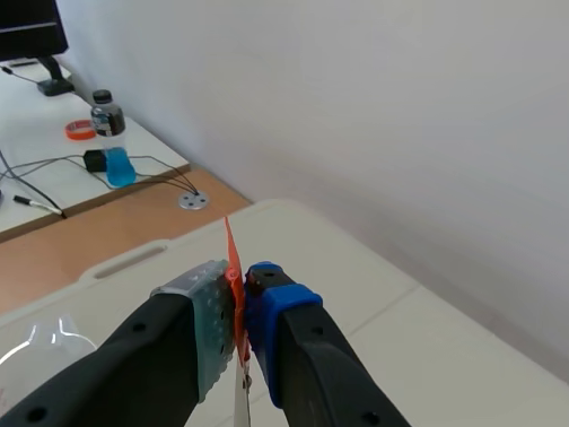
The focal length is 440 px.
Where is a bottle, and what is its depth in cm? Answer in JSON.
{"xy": [108, 118], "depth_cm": 96.1}
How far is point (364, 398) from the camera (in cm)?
7.0
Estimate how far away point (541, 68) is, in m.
0.483
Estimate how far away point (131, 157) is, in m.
1.175
